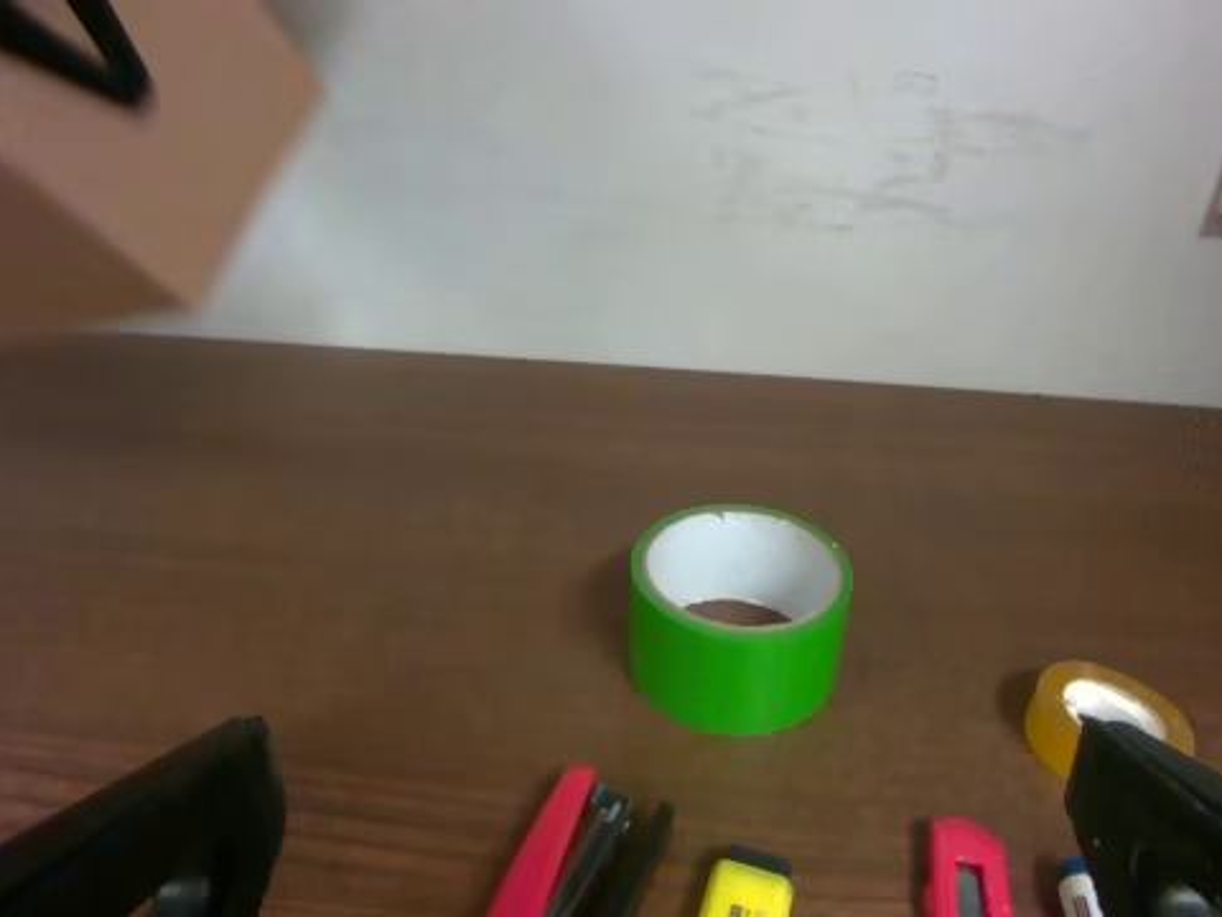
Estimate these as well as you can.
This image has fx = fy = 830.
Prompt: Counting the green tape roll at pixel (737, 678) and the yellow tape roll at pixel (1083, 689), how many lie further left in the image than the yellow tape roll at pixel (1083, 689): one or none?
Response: one

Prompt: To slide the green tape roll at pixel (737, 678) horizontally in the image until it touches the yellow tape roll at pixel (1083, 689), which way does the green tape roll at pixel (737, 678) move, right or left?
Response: right

